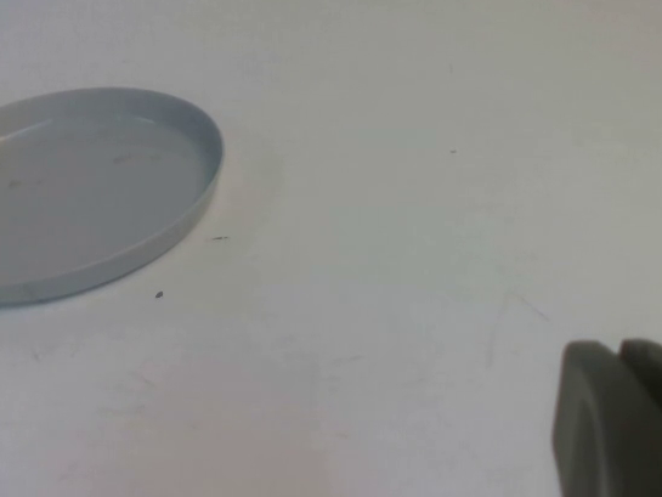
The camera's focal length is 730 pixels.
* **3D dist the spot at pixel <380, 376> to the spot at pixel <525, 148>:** 7 inches
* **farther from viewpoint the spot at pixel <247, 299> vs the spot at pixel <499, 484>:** the spot at pixel <247, 299>
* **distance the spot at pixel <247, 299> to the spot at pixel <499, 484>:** 5 inches
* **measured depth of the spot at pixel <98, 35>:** 22 inches
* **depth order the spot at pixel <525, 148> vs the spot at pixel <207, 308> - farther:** the spot at pixel <525, 148>
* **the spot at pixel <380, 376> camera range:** 11 inches
